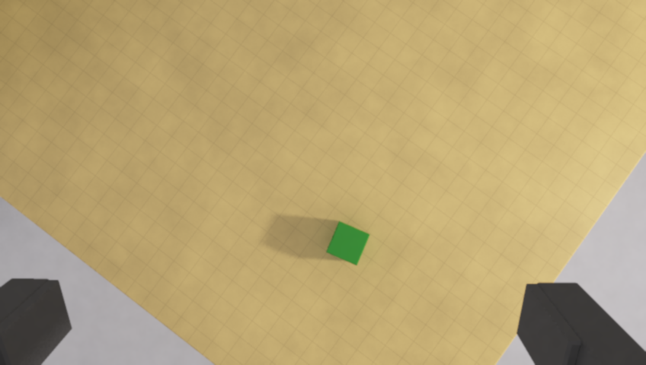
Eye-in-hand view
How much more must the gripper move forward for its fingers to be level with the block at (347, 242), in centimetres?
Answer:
25.2 centimetres
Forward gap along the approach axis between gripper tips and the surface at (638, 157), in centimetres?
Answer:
31.0 centimetres
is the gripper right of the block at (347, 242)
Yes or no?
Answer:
no
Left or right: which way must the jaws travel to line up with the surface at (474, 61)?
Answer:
right
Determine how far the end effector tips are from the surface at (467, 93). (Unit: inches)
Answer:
14.4 inches
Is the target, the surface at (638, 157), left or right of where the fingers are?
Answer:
right
